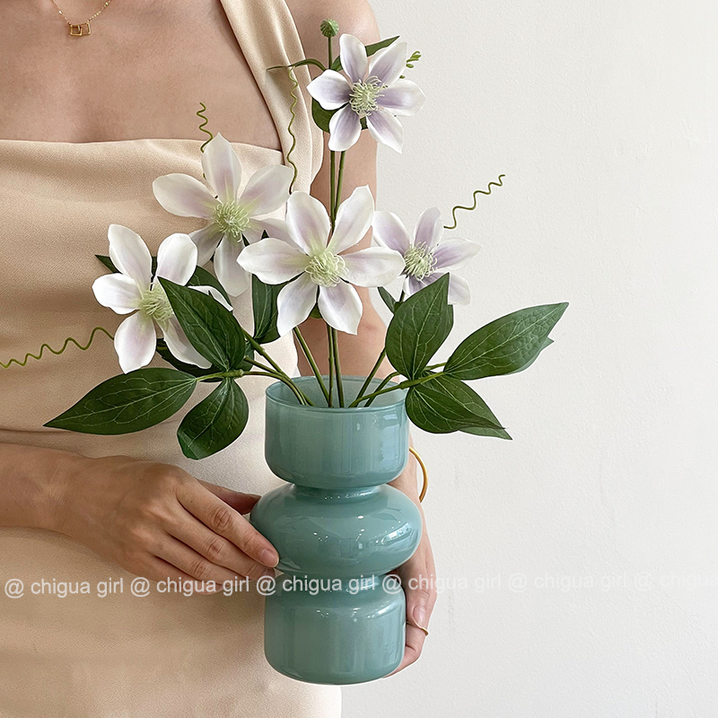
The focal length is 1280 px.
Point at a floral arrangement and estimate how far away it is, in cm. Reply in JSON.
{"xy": [297, 283], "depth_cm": 81.3}
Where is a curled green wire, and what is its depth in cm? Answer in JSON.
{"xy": [291, 124], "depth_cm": 99.0}
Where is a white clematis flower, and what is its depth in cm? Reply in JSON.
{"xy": [226, 208], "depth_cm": 83.5}
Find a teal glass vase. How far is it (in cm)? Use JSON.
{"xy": [337, 533], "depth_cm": 87.1}
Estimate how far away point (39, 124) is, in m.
1.00
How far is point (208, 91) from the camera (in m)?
1.04
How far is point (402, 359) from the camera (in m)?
0.85
